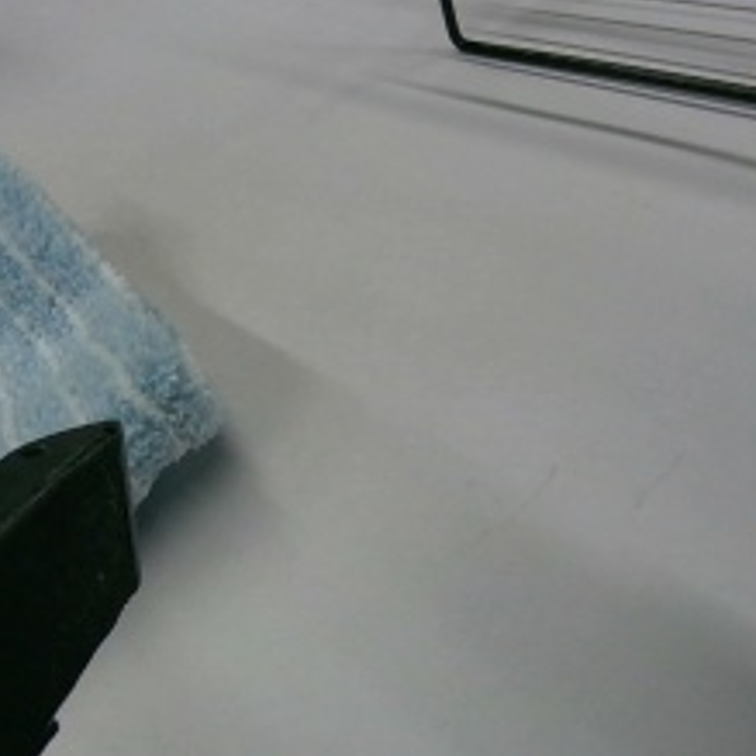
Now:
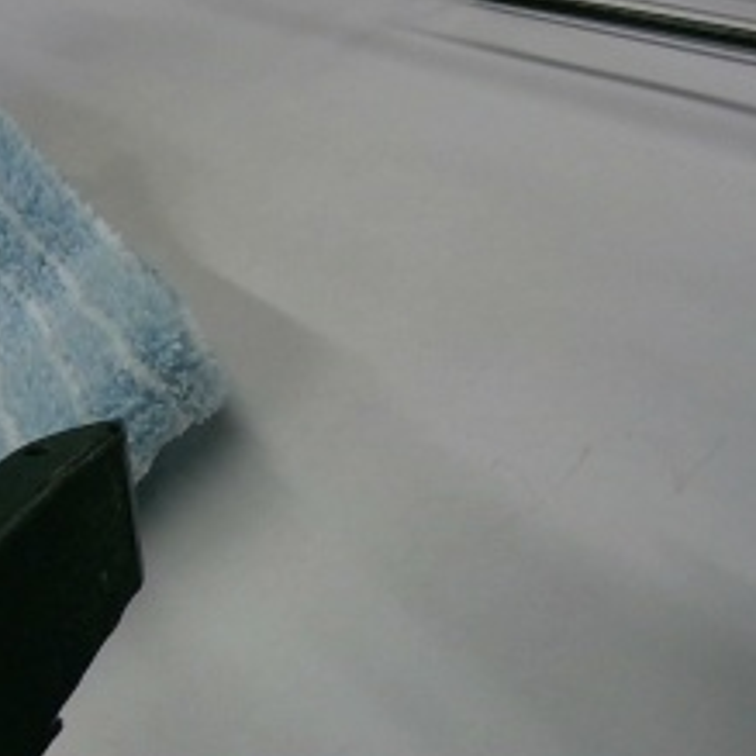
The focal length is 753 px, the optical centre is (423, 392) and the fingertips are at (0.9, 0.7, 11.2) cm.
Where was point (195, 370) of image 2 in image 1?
[191, 400]
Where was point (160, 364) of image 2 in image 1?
[158, 394]
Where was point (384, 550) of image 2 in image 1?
[368, 565]
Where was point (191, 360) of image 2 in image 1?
[187, 391]
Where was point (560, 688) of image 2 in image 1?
[533, 691]
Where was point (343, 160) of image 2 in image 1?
[334, 205]
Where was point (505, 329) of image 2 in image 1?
[482, 359]
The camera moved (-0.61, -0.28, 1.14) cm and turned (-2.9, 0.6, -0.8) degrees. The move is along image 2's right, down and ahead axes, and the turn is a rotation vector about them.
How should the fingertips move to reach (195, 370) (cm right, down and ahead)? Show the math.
Match in image 1: (191, 400)
Lens distortion: small
Corrected for the turn = (191, 400) rotated by (2.9, -0.6, 0.8) degrees = (182, 359)
Shift in x = 182 - 195 = -13 px
Pixels from centre = 182 - 423 = -241 px
Depth = (focal length * move right - pixels from centre * move ahead) / shift = (753 * (-0.61) - (-241) * 1.14) / (-13) = (-459.33 - (-274.74)) / (-13) = -184.59 / (-13) = 14.2 cm
Right of the camera = (x - centre x) * depth / focal length = (195 - 423) * 14.2 / 753 = -4.3 cm
Down from the camera = (y - centre y) * depth / focal length = (370 - 392) * 14.2 / 753 = -0.4 cm
From the fingertips = (right, down, depth) - fingertips = (-4.3, -0.4, 14.2) - (0.9, 0.7, 11.2) = (-5.2, -1.1, 3.0) cm
Between the fingers? no
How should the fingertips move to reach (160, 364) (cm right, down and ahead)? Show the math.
Match in image 1: (158, 394)
Lens distortion: small
Corrected for the turn = (158, 394) rotated by (2.9, -0.6, 0.8) degrees = (149, 352)
Shift in y = 352 - 364 = -12 px
Pixels from centre = 352 - 392 = -40 px
Depth = (focal length * move down - pixels from centre * move ahead) / shift = (753 * (-0.28) - (-40) * 1.14) / (-12) = (-210.84 - (-45.6)) / (-12) = -165.24 / (-12) = 13.8 cm
Right of the camera = (x - centre x) * depth / focal length = (160 - 423) * 13.8 / 753 = -4.8 cm
Down from the camera = (y - centre y) * depth / focal length = (364 - 392) * 13.8 / 753 = -0.5 cm
From the fingertips = (right, down, depth) - fingertips = (-4.8, -0.5, 13.8) - (0.9, 0.7, 11.2) = (-5.7, -1.2, 2.6) cm
Between the fingers? no
